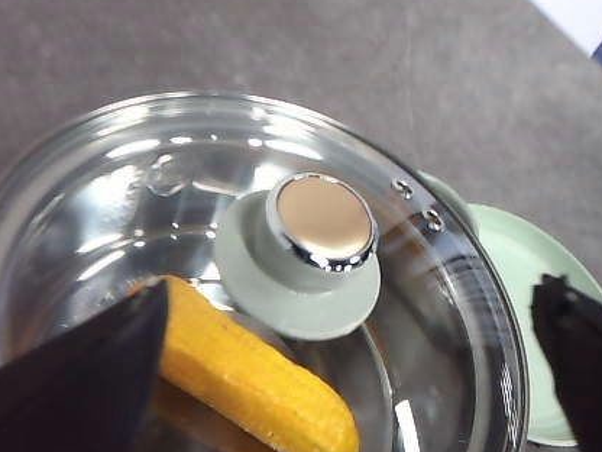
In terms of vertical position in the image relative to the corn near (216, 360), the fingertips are further up.
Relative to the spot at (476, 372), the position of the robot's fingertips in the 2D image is higher.
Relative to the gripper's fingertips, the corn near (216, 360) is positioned 6.2 cm left, 11.3 cm down and 13.1 cm forward.
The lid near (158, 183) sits 22.4 cm from the gripper's fingertips.
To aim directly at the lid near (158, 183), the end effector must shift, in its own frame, down.
